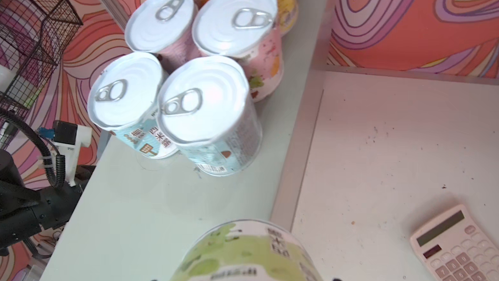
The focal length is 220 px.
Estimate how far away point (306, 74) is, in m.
0.218
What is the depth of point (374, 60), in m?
0.588
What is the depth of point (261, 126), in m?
0.213
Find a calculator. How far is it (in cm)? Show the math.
Position in the image: (472, 271)
Endpoints: (435, 279), (489, 238)
Span in pixels = √((489 - 435)² + (279 - 238)²) = 68 px
True span ≈ 12.1 cm
Distance from the camera = focal length · true span / span in pixels = 220 · 12.1 / 68 = 39.1 cm
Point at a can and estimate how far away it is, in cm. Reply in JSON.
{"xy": [207, 119], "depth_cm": 15.7}
